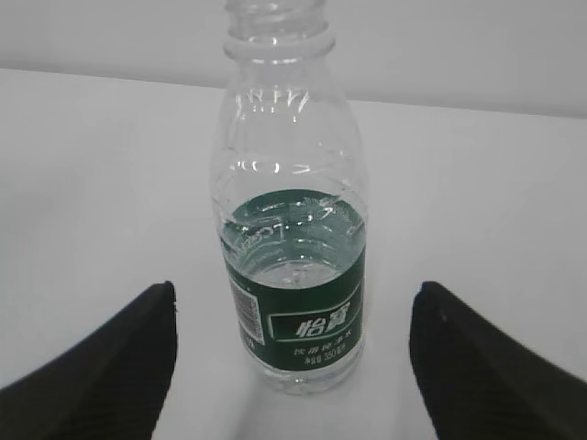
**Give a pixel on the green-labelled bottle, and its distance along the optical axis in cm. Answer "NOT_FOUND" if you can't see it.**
(295, 313), 17 cm

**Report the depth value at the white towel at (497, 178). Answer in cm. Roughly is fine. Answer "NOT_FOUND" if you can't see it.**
NOT_FOUND

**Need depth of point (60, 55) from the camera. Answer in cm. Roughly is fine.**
55 cm

